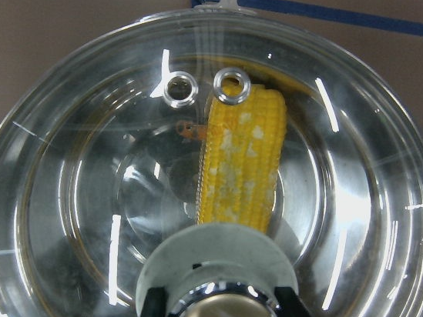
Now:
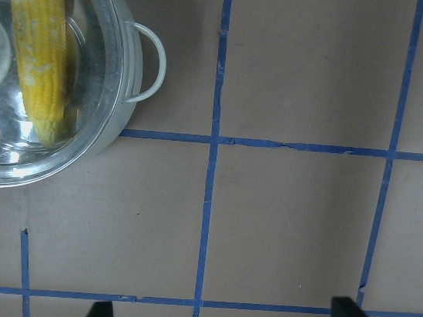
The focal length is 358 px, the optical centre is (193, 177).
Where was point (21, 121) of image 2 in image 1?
hidden
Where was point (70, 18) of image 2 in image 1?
hidden
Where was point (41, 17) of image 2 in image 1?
[259, 175]
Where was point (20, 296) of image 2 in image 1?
out of view
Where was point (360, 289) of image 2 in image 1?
out of view
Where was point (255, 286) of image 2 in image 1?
out of view
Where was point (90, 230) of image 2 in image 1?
out of view
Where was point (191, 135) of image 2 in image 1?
hidden
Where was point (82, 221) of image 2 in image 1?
out of view
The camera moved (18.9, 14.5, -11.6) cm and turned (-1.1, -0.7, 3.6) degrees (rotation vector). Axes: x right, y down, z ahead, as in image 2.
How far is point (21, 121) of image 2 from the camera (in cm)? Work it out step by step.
Same point in image 1: hidden, so can't triangulate
Depth ≈ 39.7 cm
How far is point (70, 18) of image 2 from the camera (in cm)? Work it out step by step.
Same point in image 1: hidden, so can't triangulate
Depth ≈ 38.6 cm
